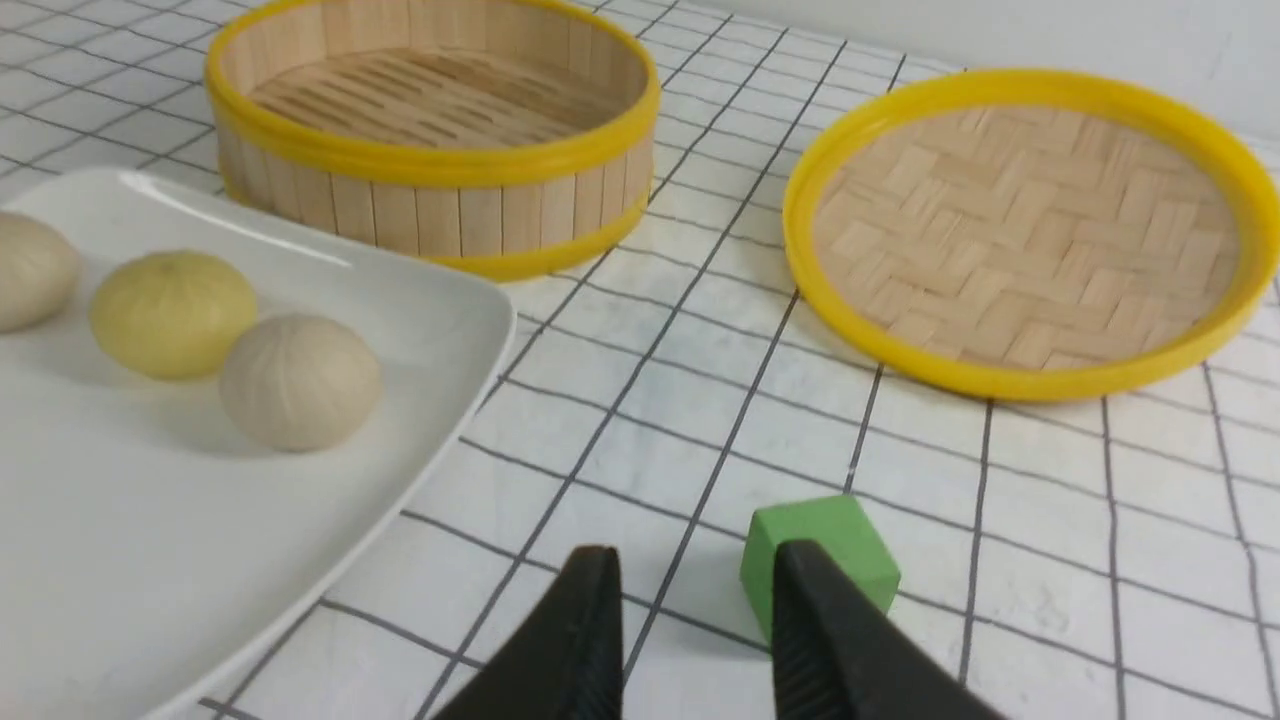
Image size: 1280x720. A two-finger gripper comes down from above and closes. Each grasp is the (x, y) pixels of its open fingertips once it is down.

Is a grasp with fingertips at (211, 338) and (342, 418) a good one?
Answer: No

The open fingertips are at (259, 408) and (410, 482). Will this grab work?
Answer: No

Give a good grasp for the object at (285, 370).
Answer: [[167, 422], [428, 385]]

